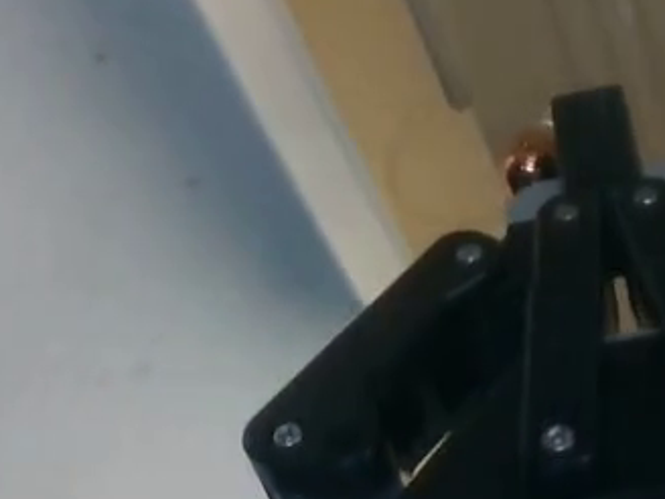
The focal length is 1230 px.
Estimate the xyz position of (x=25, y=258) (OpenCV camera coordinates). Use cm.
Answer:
(-11.7, 0.4, 48.7)

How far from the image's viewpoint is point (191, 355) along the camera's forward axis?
1.719ft

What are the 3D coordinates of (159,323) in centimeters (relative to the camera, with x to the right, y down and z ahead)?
(-7.1, 3.1, 51.4)

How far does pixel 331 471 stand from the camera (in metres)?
0.151

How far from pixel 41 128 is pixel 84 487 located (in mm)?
170

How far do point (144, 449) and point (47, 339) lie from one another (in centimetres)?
7.0

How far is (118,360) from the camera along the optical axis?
0.518 metres

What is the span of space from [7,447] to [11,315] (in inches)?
2.48

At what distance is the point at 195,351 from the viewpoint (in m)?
0.524

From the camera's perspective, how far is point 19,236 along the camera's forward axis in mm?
481

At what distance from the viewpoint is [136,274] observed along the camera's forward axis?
50.2cm

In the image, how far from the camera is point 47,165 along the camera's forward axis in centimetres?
46.7

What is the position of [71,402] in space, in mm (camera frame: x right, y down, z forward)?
(-108, 64, 522)

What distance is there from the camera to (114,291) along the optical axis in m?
0.503

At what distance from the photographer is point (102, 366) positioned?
1.700 ft
